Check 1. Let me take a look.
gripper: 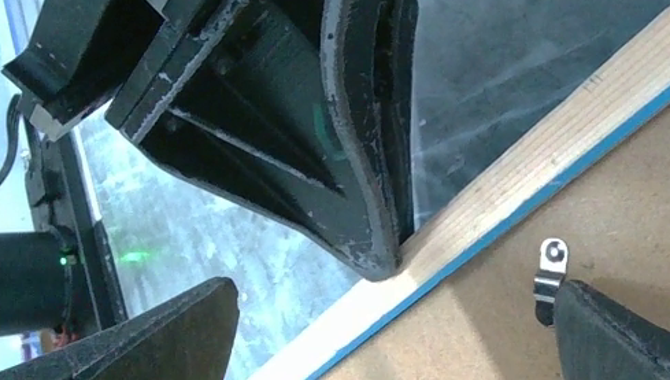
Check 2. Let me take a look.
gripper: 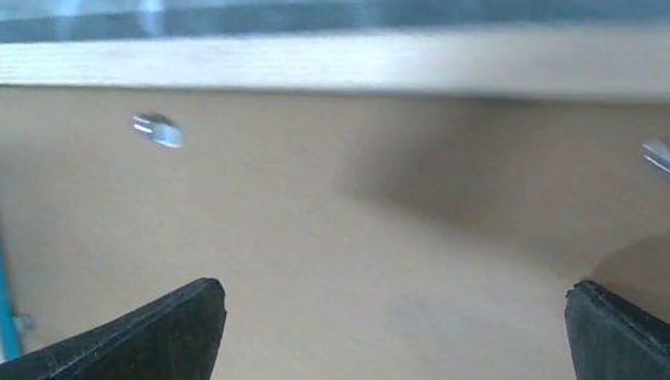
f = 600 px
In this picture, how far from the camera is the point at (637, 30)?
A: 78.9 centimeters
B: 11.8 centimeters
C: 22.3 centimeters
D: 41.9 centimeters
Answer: B
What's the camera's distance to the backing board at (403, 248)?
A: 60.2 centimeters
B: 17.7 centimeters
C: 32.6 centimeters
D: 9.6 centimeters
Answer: B
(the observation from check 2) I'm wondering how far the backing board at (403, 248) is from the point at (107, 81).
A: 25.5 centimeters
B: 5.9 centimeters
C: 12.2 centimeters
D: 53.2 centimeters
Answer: C
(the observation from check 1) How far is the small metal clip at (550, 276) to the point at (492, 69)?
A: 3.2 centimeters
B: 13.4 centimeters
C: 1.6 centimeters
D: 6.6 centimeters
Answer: D
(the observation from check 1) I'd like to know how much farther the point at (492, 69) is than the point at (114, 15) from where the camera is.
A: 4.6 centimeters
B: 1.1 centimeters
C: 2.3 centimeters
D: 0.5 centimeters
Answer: A
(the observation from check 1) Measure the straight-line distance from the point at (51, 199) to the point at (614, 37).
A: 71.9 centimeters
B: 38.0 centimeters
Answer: B
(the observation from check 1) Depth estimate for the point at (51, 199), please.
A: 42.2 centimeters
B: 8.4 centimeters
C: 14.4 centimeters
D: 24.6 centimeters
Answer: A
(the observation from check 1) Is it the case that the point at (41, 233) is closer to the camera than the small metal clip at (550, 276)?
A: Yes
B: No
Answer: B
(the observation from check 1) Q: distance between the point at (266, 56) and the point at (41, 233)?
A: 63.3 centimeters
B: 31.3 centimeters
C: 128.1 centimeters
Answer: B
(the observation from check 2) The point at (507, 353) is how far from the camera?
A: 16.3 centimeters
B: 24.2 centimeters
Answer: A
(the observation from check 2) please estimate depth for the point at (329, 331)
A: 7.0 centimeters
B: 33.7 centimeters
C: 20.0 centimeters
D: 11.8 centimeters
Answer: C
